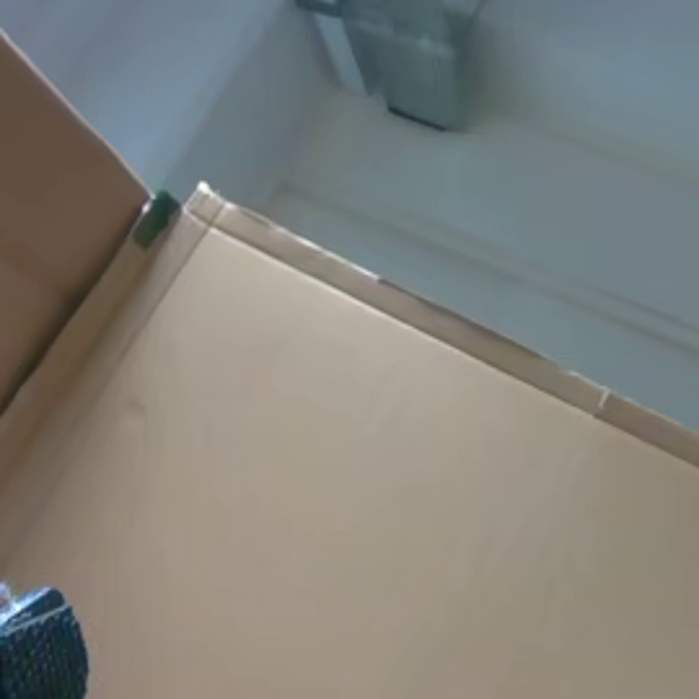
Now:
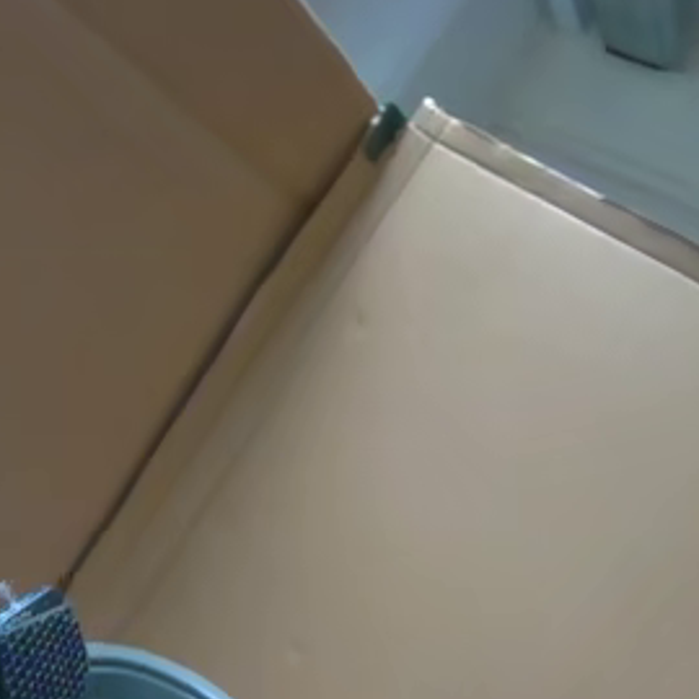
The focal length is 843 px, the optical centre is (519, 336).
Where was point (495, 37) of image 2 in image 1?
[278, 97]
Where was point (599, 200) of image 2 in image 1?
[376, 281]
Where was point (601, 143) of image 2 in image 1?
[390, 202]
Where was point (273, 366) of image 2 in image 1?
[40, 466]
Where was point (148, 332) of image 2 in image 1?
out of view
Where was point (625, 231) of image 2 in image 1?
[403, 310]
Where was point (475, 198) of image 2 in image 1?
[253, 282]
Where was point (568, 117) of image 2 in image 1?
[355, 176]
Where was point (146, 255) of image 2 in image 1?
out of view
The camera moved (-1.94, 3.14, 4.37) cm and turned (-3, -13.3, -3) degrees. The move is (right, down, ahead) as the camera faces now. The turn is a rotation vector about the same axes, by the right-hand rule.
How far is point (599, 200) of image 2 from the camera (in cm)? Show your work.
Same point in image 1: (376, 281)
Lens distortion: small
Corrected for the turn = (376, 281) rotated by (3, 13.3, 3) degrees = (577, 235)
Shift in y = 235 - 200 = 35 px
Pixels from centre = 235 - 336 = -101 px
Depth = (focal length × move down - pixels from centre × move ahead) / shift = (843 × 3.14 - (-101) × 4.37) / 35 = (2647.02 - (-441.37)) / 35 = 3088.39 / 35 = 88.2 cm
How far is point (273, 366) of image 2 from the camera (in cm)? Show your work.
Same point in image 1: (40, 466)
Lens distortion: small
Corrected for the turn = (40, 466) rotated by (3, 13.3, 3) degrees = (270, 393)
Shift in y = 393 - 366 = 27 px
Pixels from centre = 393 - 336 = 57 px
Depth = (focal length × move down - pixels from centre × move ahead) / shift = (843 × 3.14 - 57 × 4.37) / 27 = (2647.02 - 249.09) / 27 = 2397.93 / 27 = 88.8 cm
